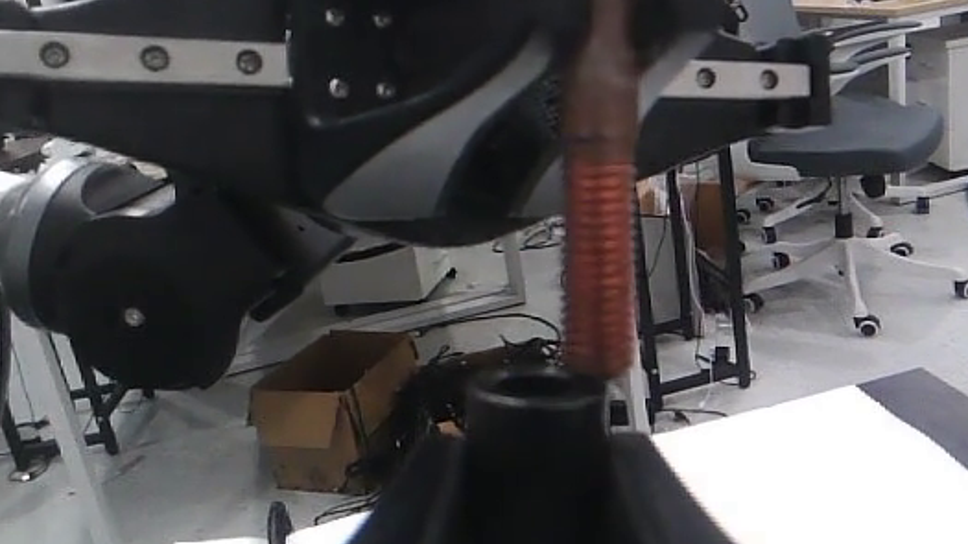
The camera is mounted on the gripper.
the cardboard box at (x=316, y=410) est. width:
42.2 cm
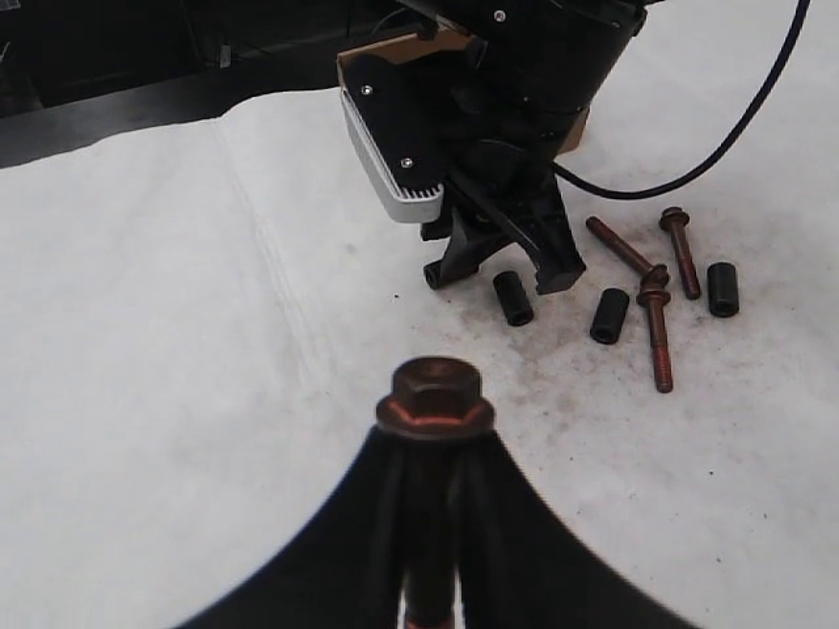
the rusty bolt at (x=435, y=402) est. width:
1.7 cm
